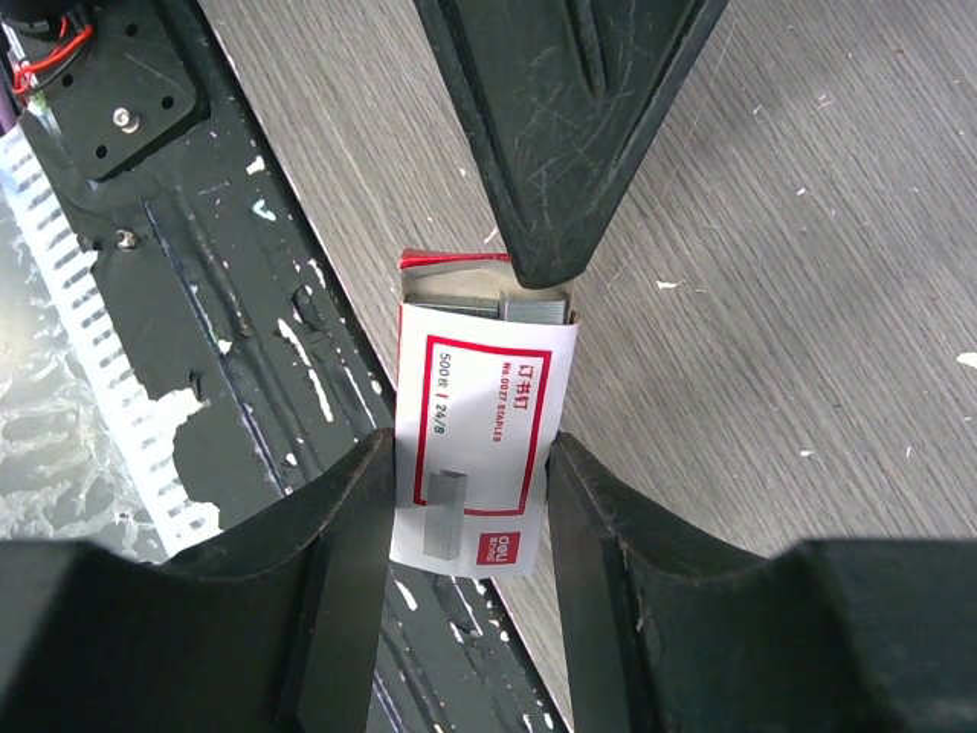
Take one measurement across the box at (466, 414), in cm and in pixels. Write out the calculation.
Actual size ≈ 3.7 cm
Edges: (395, 412), (559, 417)
Apparent size = √((559 − 395)² + (417 − 412)²) = 164 px
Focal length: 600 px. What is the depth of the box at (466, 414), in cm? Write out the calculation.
Distance from the camera = focal length × actual size / apparent size = 600 × 3.7 / 164 = 13.5 cm
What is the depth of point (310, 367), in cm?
25.9
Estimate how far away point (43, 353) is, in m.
0.287
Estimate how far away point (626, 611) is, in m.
0.063
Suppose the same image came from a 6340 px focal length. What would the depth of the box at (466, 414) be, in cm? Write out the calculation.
Distance from the camera = focal length × actual size / apparent size = 6340 × 3.7 / 164 = 143.0 cm
